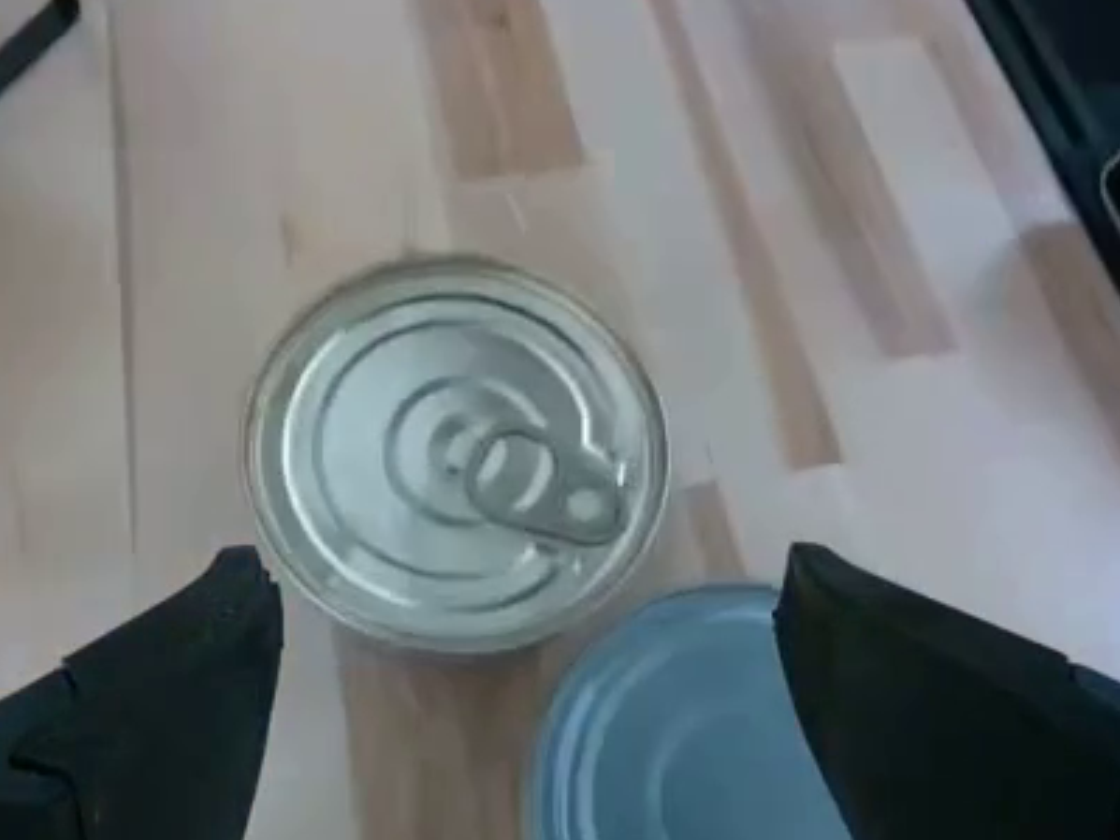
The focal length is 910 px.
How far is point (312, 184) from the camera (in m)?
0.253
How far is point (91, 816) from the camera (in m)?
0.061
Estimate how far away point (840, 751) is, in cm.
9.1
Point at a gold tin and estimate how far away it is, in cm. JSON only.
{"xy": [461, 453], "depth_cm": 18.4}
